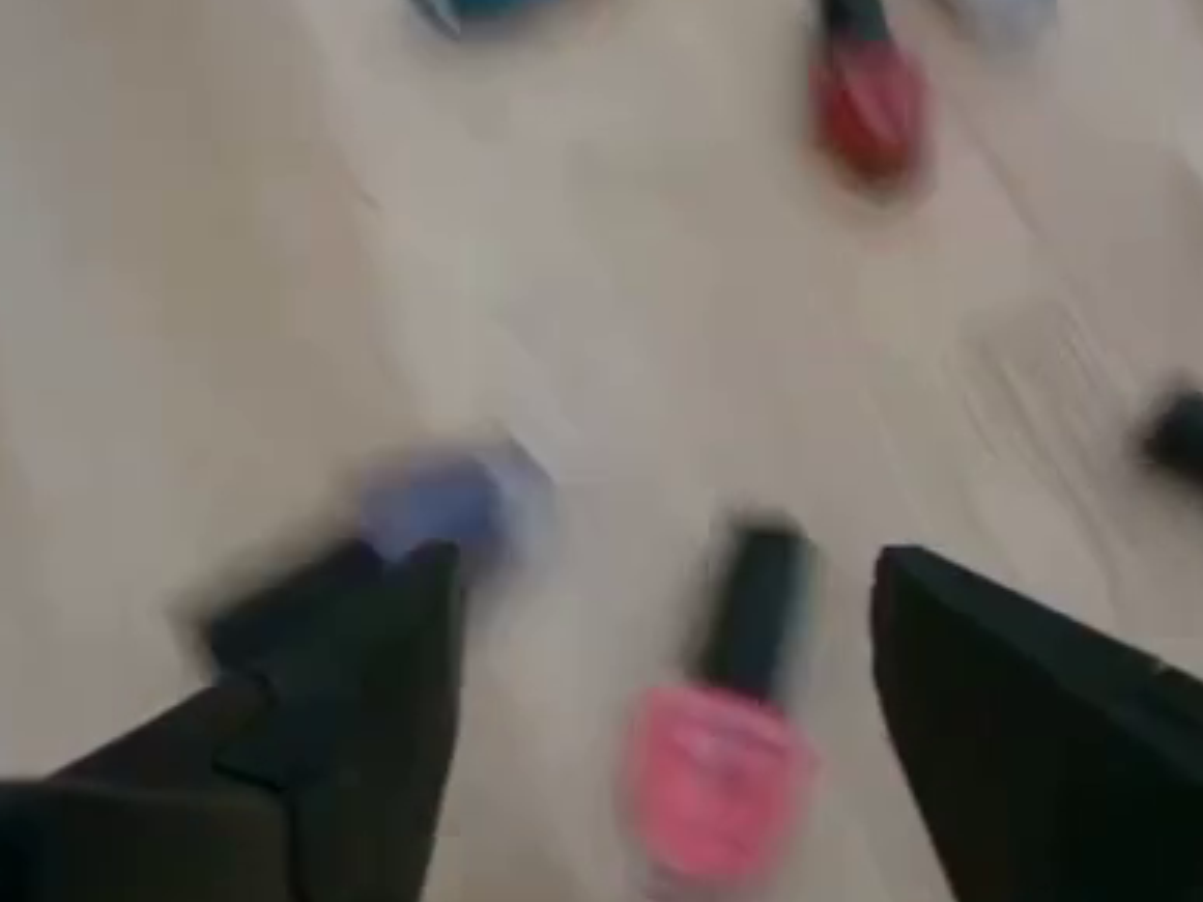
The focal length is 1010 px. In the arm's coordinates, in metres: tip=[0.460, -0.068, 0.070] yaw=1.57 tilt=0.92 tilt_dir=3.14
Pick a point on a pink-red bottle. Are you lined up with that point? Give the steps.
Pink-red bottle: pixel (713, 744)
Going straight down, the gripper lands at: (627, 730)
Offset right in the picture ≈ 0.012 m
Offset up in the picture ≈ -0.005 m
Picture right, in the arm's axes = (cos(yaw), sin(yaw)) = (cos(1.57), sin(1.57)) = (0.001, 1.000)
Picture up, in the arm's axes = (-sin(yaw), cos(yaw)) = (-1.000, 0.001)
Move = offset right × picture right + offset up × picture up = 0.012 × (0.001, 1.000) + (-0.005) × (-1.000, 0.001) = (0.005, 0.012) m
New position = tip + move = (0.460, -0.068) + (0.005, 0.012) = (0.465, -0.056) m
Length of the move = √(0.005² + 0.012²) = 0.013 m
Lined up (within 0.02 m)? 0.013 < 0.02, so yes
